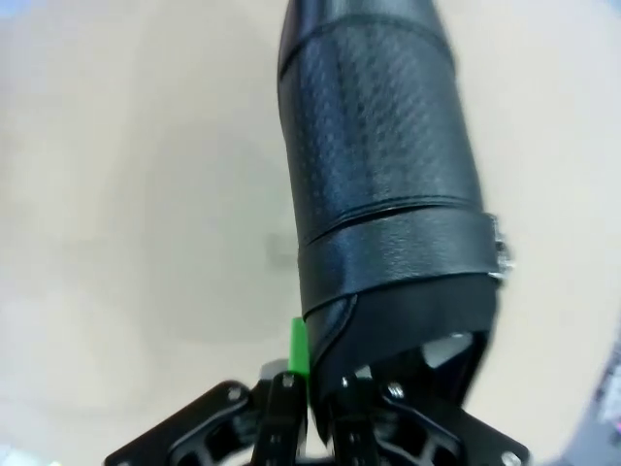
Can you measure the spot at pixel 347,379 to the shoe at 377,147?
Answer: Approx. 7.2 centimeters
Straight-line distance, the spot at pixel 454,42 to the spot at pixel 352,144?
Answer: Approx. 20.1 centimeters
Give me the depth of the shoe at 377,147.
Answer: Approx. 10.6 centimeters
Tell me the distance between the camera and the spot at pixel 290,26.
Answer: Approx. 11.9 centimeters
